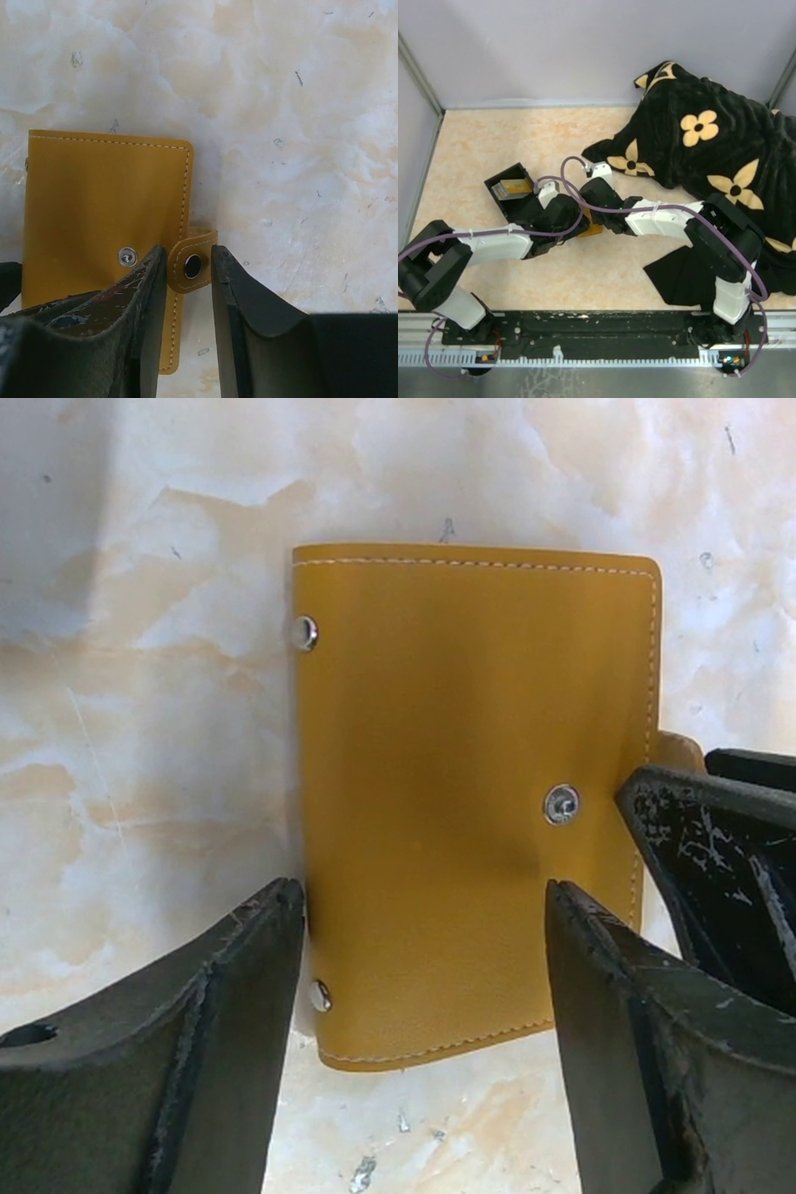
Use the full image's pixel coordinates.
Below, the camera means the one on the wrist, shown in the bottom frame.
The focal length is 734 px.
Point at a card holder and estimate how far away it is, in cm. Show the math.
Pixel: (450, 789)
Opposite edges: (492, 547), (502, 1042)
Span in pixels = √((502 - 492)² + (1042 - 547)²) = 495 px
True span ≈ 10.9 cm
Distance from the camera = focal length · true span / span in pixels = 734 · 10.9 / 495 = 16.2 cm
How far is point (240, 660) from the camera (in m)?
0.14
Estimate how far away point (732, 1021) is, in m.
0.08
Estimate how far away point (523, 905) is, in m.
0.16
